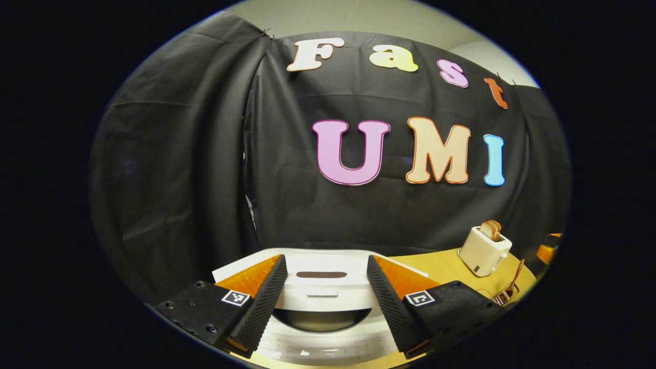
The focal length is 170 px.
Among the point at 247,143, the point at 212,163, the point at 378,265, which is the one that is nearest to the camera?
the point at 378,265

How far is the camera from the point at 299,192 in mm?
502

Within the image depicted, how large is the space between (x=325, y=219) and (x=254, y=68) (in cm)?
68.5

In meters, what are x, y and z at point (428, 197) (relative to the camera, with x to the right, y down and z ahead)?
(0.312, 0.042, 0.436)

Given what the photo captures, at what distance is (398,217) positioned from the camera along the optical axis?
0.464m

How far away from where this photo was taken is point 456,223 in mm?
442

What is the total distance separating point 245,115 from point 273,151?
0.183 m

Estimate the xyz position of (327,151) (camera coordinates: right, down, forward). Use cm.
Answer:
(0.1, -11.2, 46.9)

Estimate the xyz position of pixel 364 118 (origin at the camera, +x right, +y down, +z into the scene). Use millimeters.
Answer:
(110, -223, 431)

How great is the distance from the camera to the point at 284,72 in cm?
44.4

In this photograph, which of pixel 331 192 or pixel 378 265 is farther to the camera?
pixel 331 192

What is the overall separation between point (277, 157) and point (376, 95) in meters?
0.380

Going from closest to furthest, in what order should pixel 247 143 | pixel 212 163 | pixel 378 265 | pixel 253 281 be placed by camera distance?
1. pixel 253 281
2. pixel 378 265
3. pixel 212 163
4. pixel 247 143

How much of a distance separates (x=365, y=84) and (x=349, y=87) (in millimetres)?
53

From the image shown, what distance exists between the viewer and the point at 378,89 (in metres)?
0.402

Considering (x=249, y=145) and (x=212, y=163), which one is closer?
(x=212, y=163)

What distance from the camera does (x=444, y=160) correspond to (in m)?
0.398

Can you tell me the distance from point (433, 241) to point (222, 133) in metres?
0.831

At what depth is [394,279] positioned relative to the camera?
9.5 cm

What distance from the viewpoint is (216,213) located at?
432 mm

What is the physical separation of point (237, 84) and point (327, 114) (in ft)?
1.178

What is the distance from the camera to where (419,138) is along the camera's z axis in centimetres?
40.4

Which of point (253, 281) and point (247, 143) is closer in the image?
point (253, 281)
